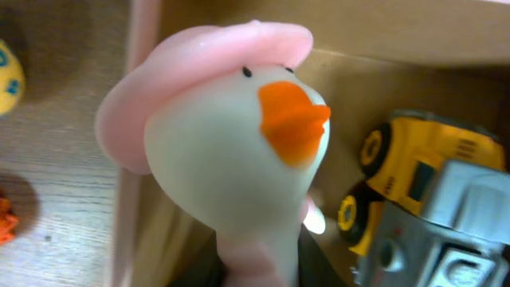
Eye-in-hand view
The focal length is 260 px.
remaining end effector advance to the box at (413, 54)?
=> 4.1 in
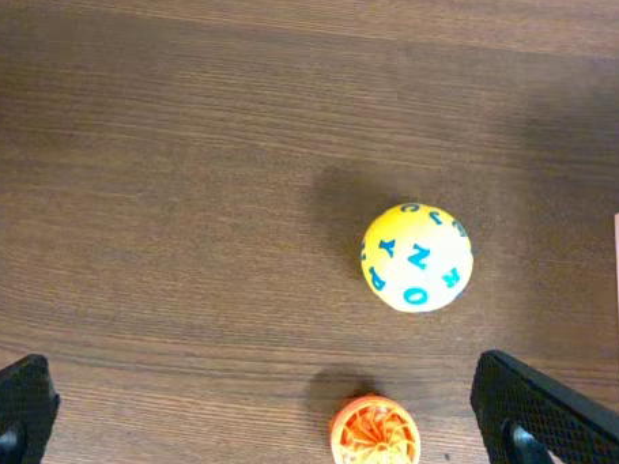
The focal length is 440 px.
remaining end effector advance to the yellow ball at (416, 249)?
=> 5.6 in
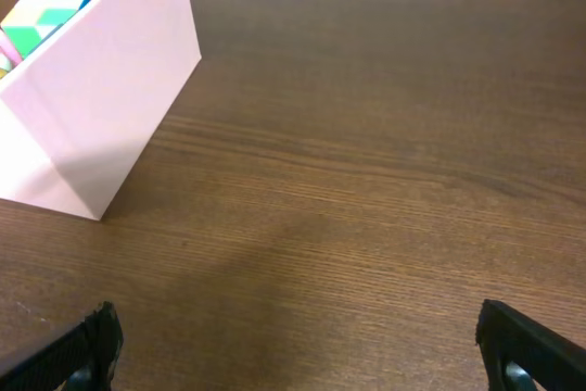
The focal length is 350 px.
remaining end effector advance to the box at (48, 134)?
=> 3.8 in
